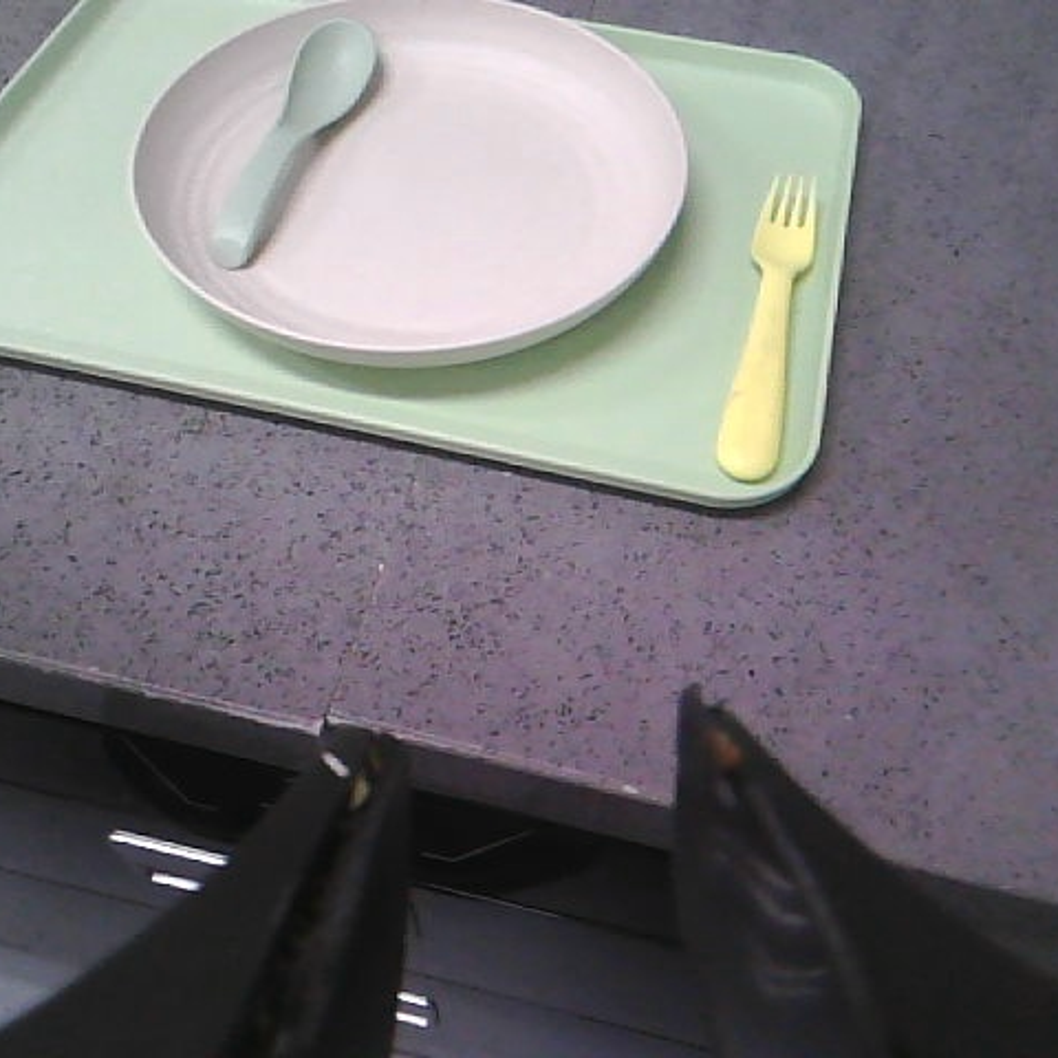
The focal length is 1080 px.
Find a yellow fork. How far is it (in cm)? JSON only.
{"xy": [783, 236], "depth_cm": 45.6}
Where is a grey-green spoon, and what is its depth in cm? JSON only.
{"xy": [333, 65], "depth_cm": 49.7}
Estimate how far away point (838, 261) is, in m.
0.45
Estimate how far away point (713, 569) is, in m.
0.37
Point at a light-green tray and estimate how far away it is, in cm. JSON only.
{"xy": [20, 258], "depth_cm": 44.8}
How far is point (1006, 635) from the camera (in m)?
0.36
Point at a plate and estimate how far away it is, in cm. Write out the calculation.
Location: (501, 186)
Edge pixels: (133, 182), (684, 182)
Size in pixels = 684 - 133 = 551 px
True size ~ 22.0 cm
Distance from the camera = focal length * true size / size in pixels = 1080 * 22.0 / 551 = 43.1 cm
